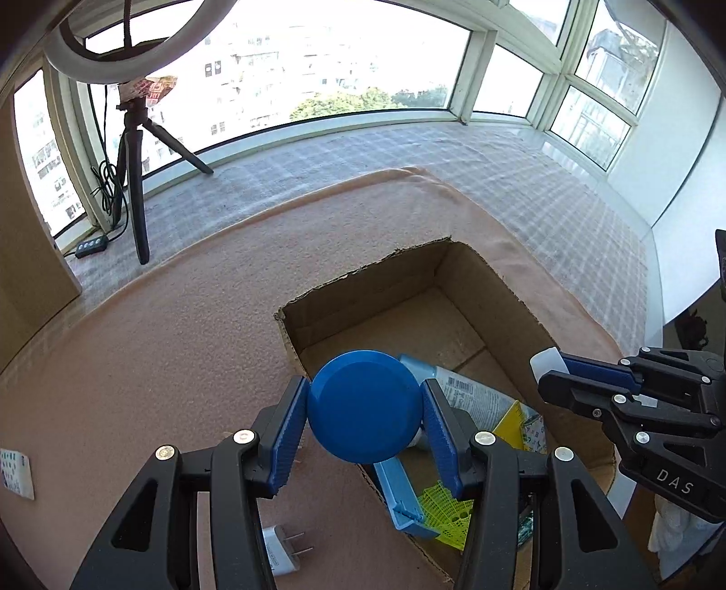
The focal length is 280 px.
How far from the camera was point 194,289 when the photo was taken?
24.4 centimetres

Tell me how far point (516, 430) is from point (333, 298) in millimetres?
170

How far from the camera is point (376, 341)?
0.774 feet

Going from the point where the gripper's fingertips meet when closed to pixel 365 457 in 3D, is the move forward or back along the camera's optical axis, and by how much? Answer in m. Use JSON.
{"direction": "back", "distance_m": 0.027}

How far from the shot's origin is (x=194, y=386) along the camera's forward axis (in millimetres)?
194

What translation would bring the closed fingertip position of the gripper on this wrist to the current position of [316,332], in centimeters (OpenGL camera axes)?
(-3.8, 1.6, -8.6)

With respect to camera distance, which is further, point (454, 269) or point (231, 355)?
point (454, 269)

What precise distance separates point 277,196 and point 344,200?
90 mm

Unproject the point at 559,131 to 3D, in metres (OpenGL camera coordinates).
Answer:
(0.977, 0.892, -0.931)

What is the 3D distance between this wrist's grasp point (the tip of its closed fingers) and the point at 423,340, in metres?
0.123

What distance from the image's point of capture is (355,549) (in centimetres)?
14.6

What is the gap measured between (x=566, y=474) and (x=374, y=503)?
15.6cm

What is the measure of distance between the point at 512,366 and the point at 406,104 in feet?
2.211

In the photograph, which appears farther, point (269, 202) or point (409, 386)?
point (269, 202)

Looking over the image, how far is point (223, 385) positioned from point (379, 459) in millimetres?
154

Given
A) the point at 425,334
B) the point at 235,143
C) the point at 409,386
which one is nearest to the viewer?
the point at 409,386

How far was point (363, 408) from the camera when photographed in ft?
0.355

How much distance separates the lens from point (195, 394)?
0.192 m

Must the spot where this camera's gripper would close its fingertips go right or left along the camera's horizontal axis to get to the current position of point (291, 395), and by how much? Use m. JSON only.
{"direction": "left", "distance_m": 0.028}

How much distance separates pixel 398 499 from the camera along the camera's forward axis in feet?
0.405

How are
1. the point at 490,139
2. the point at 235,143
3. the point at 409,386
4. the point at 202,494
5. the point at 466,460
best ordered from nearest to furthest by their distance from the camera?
the point at 466,460
the point at 409,386
the point at 202,494
the point at 235,143
the point at 490,139

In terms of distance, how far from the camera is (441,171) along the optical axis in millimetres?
442

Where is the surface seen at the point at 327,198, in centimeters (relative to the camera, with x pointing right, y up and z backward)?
(-4.8, 14.5, -34.3)

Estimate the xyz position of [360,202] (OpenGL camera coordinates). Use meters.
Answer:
(-0.006, 0.139, -0.346)

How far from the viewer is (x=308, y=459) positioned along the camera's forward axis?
181mm

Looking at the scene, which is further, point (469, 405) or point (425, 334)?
point (425, 334)

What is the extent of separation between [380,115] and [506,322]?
56.8cm
